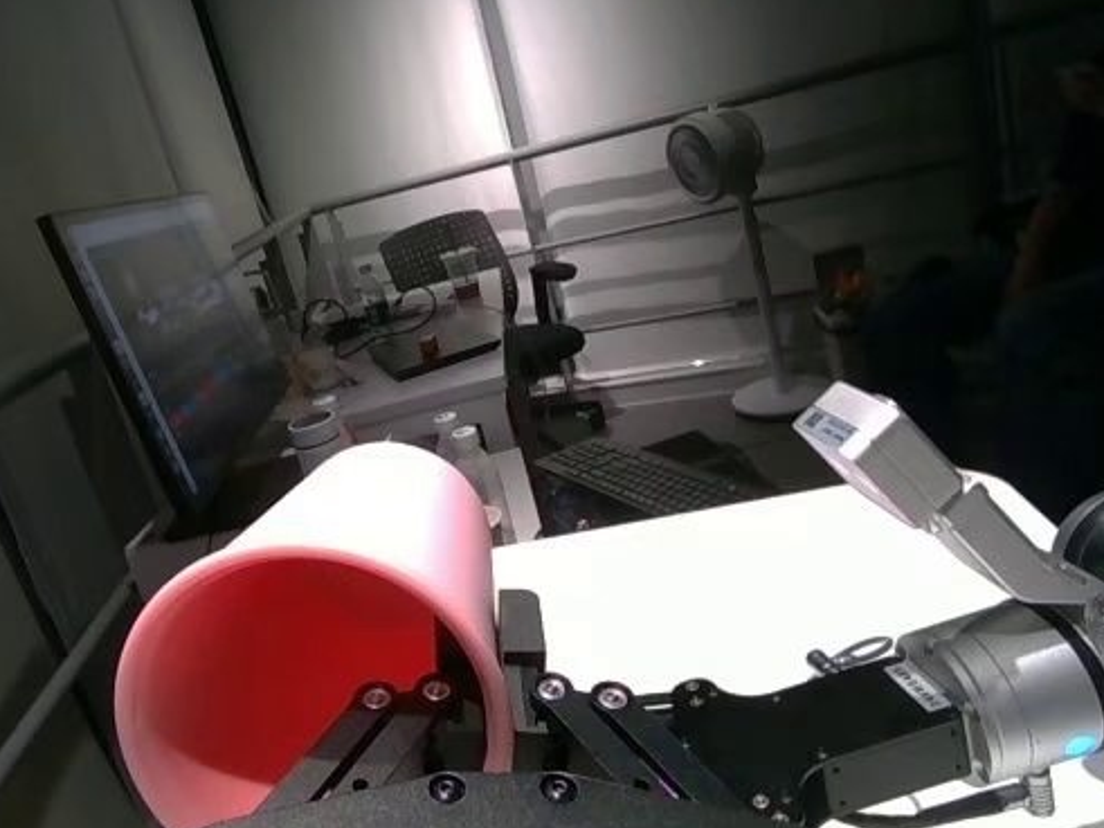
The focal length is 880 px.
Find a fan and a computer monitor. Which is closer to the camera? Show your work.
Fan: pixel (713, 145), depth: about 261.7 cm
Computer monitor: pixel (149, 268), depth: about 112.9 cm
Depths: 112.9 < 261.7
Closer: computer monitor
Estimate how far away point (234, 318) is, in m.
1.413
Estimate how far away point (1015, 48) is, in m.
2.778
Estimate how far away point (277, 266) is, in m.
3.046
